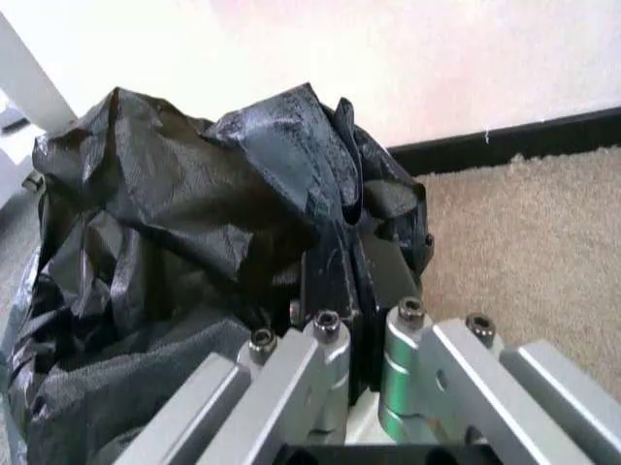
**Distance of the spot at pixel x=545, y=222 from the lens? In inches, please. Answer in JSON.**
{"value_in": 17.7}

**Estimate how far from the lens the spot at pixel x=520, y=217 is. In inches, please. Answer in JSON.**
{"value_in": 18.4}

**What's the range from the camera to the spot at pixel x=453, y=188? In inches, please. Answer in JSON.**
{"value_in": 21.0}

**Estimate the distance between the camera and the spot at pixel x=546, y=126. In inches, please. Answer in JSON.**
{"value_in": 18.7}

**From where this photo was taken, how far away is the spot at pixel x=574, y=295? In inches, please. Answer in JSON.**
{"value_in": 15.3}

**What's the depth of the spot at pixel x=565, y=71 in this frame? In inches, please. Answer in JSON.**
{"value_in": 16.8}

